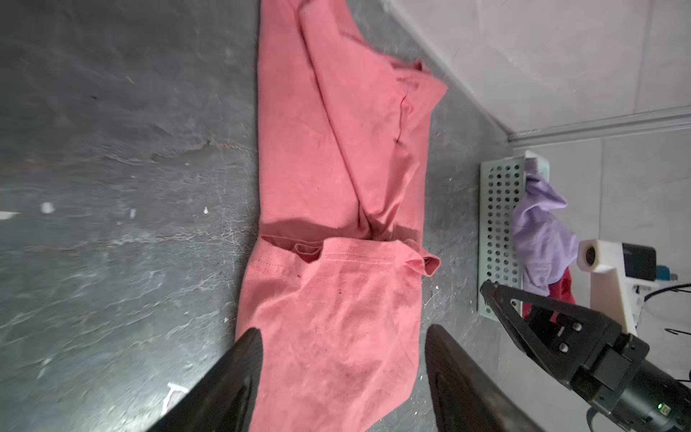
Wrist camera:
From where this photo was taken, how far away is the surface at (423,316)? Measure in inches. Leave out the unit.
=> 15.0
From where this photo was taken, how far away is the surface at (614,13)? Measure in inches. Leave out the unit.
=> 12.4
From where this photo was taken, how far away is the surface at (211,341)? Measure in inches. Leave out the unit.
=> 7.1
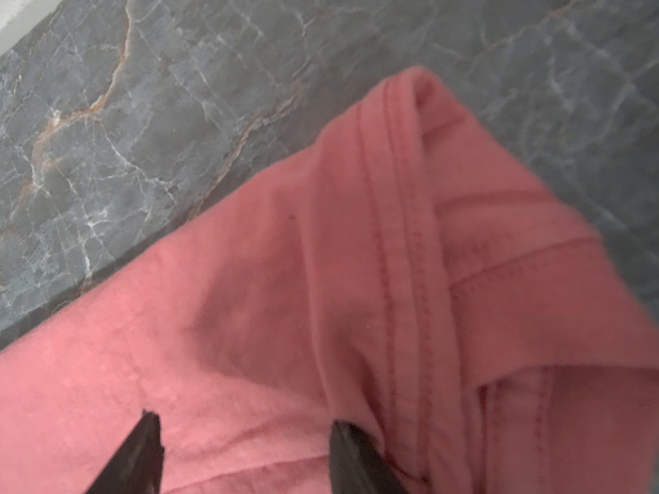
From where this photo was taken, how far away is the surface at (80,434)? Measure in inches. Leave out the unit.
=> 4.8
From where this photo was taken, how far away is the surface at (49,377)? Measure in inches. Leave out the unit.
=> 4.8
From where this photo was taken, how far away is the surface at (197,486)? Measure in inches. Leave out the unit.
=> 4.4
